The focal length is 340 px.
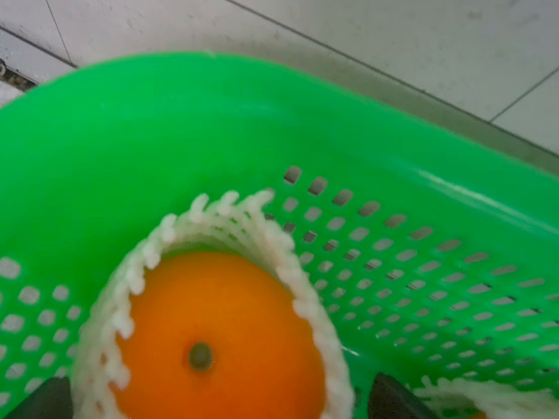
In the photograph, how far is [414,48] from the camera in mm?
118

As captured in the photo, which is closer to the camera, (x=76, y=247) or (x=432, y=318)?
(x=76, y=247)

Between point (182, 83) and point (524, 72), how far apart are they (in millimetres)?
102

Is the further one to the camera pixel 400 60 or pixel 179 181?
pixel 400 60

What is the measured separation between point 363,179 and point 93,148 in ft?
0.22

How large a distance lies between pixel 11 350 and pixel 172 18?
0.426 feet

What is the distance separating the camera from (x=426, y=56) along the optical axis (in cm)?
11.9

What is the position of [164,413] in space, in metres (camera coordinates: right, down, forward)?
(-0.029, 0.047, 0.082)

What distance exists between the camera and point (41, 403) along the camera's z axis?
2.93 inches

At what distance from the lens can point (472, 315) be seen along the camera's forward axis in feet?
0.40

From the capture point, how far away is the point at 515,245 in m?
0.09

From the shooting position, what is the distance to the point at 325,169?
0.302 ft

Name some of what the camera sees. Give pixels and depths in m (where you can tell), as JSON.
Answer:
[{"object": "orange", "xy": [210, 366], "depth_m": 0.088}, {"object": "green basket", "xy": [116, 150], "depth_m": 0.079}, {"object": "white foam net", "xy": [306, 298]}]

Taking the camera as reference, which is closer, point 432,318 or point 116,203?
point 116,203

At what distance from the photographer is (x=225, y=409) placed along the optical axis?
0.09 m

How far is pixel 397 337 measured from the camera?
0.15 meters

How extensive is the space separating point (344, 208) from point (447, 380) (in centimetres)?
8.4

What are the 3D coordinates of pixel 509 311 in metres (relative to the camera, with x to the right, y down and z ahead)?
(0.065, 0.027, 0.113)
